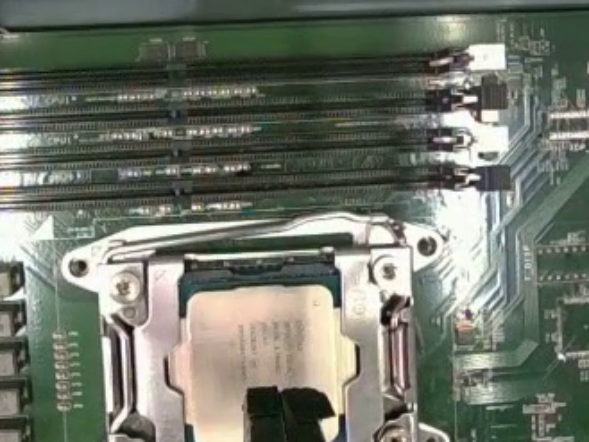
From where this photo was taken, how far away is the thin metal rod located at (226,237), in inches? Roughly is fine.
~7 in

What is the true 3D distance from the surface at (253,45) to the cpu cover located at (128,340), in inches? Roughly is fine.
~3 in

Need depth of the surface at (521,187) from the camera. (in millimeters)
~202 mm

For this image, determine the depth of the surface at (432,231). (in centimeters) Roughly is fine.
~20 cm

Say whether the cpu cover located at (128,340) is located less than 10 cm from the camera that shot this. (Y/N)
N

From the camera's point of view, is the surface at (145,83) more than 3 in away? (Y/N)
Y

